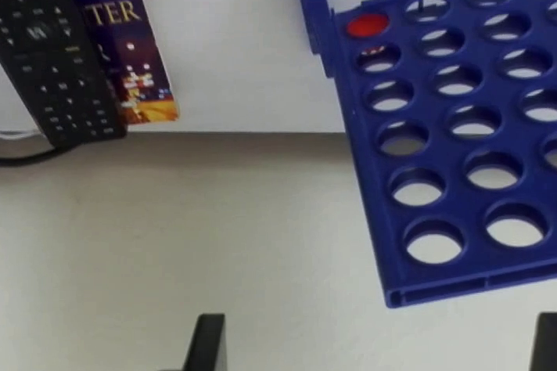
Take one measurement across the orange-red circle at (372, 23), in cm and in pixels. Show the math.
True span ≈ 2.4 cm
Edges: (346, 27), (388, 22)
Apparent span = √((388 - 346)² + (27 - 22)²) = 42 px
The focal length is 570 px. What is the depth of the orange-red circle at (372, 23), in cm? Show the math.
Distance from the camera = focal length · true span / apparent span = 570 · 2.4 / 42 = 32.6 cm
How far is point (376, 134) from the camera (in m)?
0.28
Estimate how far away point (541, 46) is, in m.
0.29
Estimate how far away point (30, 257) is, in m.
0.45
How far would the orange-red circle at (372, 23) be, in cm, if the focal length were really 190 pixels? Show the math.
Distance from the camera = focal length · true span / apparent span = 190 · 2.4 / 42 = 10.9 cm
